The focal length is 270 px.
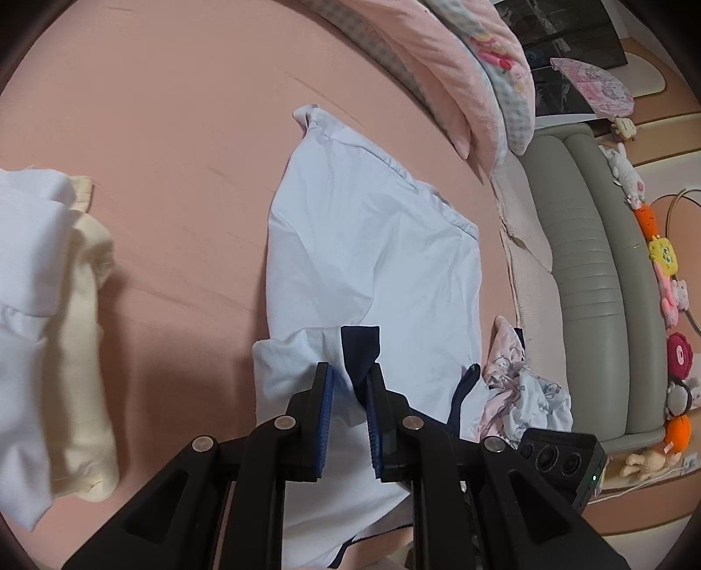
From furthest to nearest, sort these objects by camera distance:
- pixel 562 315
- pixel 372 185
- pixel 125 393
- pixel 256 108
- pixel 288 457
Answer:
pixel 562 315
pixel 372 185
pixel 256 108
pixel 125 393
pixel 288 457

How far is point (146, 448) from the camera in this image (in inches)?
4.63

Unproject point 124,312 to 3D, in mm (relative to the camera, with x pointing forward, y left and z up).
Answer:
(129, 144, -8)

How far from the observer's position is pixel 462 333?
13.74 inches

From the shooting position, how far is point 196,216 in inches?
6.76

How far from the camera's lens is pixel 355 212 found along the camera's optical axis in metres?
0.266

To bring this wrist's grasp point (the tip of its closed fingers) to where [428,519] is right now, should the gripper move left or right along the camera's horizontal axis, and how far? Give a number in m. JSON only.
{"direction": "right", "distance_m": 0.019}

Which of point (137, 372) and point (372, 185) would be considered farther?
point (372, 185)

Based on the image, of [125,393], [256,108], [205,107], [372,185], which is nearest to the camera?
[125,393]

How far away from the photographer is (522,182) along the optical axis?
0.913m

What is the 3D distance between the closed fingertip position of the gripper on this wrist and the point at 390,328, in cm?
14.4

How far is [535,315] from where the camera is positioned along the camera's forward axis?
648 mm

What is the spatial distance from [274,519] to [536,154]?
159.5 centimetres

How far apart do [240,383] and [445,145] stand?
0.648 metres

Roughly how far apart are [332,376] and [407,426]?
48mm

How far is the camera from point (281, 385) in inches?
5.02

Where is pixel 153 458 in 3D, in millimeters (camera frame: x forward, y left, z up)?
(118, 128, -104)

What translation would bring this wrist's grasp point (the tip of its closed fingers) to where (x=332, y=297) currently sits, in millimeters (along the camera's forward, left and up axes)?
(88, 12, 37)

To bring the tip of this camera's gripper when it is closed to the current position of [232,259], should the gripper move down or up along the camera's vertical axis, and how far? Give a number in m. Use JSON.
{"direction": "up", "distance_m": 0.065}

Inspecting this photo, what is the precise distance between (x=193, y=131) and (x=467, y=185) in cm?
59.0

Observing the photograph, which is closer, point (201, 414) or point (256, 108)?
point (201, 414)

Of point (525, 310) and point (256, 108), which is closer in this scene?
point (256, 108)

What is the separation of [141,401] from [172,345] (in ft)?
0.148

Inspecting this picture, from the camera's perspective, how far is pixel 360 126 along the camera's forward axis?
1.078ft

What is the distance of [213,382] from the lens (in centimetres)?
16.1

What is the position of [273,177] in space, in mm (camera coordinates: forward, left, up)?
(223, 68, 112)

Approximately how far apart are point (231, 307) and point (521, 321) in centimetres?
70.1
